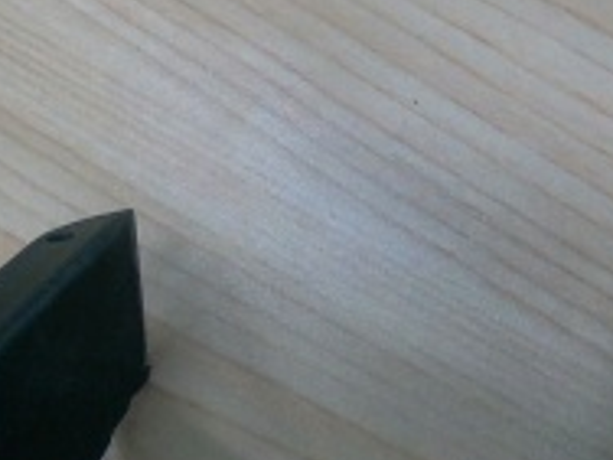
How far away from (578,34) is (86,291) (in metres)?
0.097

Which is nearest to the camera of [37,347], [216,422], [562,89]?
[37,347]

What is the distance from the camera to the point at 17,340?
0.064 meters

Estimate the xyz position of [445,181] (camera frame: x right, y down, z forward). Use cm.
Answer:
(2.2, -0.8, 11.3)

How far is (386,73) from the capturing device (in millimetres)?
123

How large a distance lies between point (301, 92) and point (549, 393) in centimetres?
6.3

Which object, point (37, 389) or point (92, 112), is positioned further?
point (92, 112)

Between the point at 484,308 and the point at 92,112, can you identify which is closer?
the point at 484,308

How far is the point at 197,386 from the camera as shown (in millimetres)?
101

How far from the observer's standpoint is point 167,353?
0.103 m

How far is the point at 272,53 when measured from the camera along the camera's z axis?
0.417 feet

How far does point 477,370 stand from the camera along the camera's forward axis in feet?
0.324

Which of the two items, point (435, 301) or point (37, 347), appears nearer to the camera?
point (37, 347)

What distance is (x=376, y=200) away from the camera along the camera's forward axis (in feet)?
0.368

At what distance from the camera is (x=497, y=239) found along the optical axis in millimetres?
108

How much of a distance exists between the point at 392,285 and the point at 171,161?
0.137ft

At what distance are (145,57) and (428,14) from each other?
5.2 cm

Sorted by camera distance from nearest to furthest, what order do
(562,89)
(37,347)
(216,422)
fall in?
(37,347) < (216,422) < (562,89)

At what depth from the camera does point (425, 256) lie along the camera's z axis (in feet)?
0.351

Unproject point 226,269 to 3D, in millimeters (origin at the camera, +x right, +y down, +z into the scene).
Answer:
(-12, 6, 108)

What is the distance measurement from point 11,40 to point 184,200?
0.159 feet

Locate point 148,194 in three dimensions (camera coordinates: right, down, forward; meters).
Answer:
(-0.025, -0.006, 0.115)

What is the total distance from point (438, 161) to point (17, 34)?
0.080 meters
